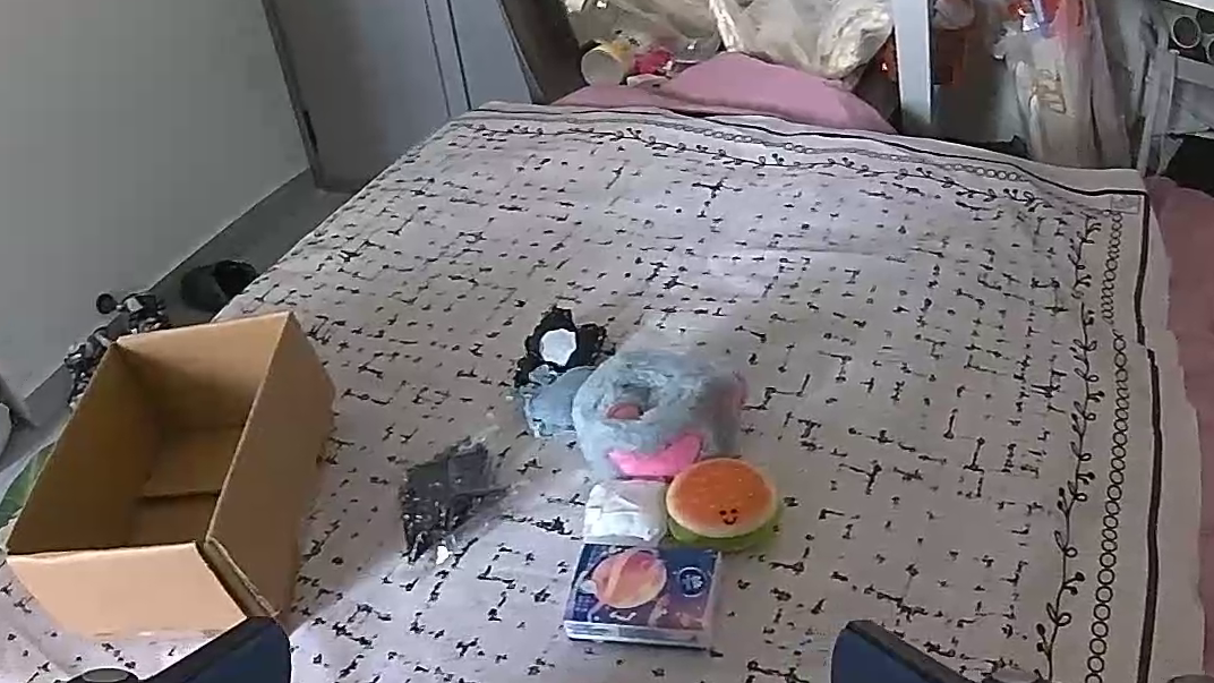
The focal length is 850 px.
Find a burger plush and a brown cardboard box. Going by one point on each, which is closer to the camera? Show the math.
Burger plush: pixel (718, 504), depth: about 43.9 cm
Brown cardboard box: pixel (171, 498), depth: about 56.2 cm
Compare the depths: 43.9 < 56.2
Closer to the camera: burger plush
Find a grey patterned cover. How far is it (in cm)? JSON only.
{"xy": [945, 335], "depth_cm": 55.1}
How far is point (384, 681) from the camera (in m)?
0.43
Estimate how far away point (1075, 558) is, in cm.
41.2
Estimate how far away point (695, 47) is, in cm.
102.7
